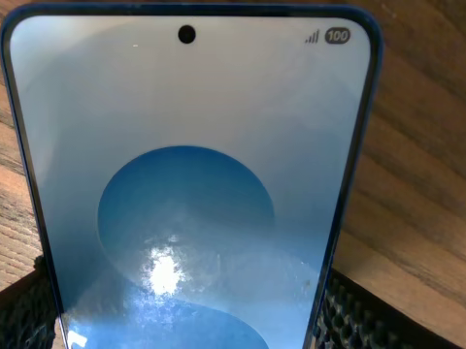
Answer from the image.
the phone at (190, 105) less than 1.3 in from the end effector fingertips nope
